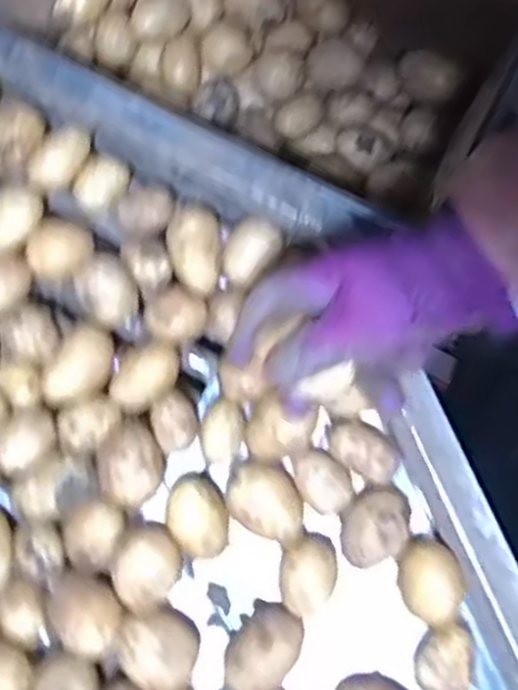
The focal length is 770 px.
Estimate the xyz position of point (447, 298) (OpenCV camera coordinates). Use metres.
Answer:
(0.089, -0.025, 0.387)

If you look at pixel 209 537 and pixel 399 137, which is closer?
pixel 209 537

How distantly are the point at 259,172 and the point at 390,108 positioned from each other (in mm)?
286

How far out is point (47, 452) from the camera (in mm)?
523

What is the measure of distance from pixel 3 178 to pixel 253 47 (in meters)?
0.300

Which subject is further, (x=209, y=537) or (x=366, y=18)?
(x=366, y=18)

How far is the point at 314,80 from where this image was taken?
28.43 inches

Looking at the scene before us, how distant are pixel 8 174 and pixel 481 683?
474mm

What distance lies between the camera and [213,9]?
2.414 feet

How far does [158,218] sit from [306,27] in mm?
294

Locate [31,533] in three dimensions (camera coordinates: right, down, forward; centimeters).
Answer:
(-15.4, 12.5, 52.1)

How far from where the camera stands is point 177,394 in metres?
0.545

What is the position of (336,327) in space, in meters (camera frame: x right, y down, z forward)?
(0.037, -0.011, 0.396)

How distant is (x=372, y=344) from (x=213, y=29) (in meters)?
0.439

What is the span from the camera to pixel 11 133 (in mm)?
541

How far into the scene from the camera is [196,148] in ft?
1.770

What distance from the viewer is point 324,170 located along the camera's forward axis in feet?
2.344

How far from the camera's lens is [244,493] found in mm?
534

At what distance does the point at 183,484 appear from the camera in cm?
53.7

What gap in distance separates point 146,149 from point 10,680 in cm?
36.5
